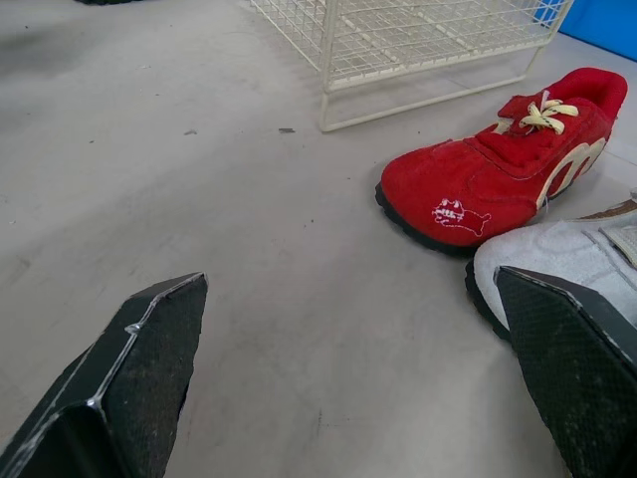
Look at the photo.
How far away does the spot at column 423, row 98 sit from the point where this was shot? 30.8 centimeters.
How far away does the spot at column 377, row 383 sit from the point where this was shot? 16.0 centimeters.
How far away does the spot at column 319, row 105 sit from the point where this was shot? 27.9 centimeters.
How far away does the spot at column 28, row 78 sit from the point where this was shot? 27.4 centimeters.
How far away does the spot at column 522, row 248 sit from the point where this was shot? 18.6 centimeters.
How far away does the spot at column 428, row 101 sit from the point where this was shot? 30.1 centimeters.
